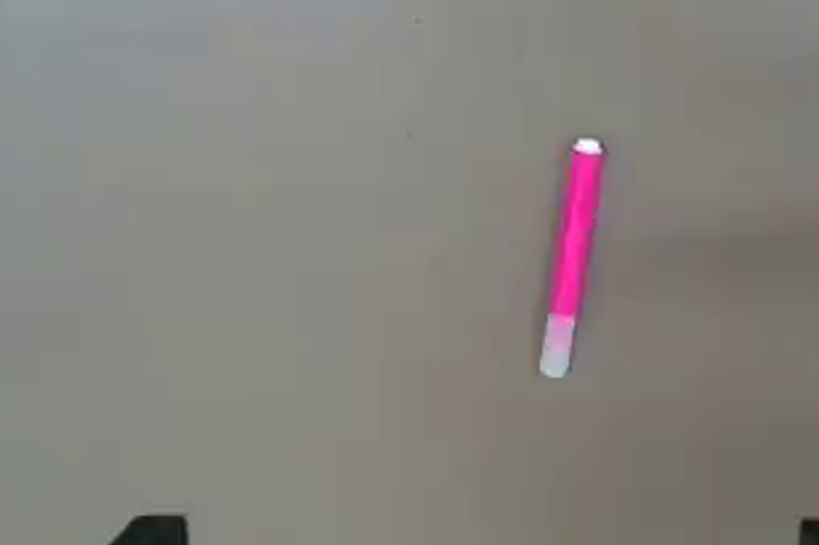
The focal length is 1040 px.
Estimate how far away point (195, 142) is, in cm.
55.6
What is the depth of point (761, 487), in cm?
59.8
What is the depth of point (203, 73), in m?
0.549
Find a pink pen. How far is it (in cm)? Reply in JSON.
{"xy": [583, 198], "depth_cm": 55.4}
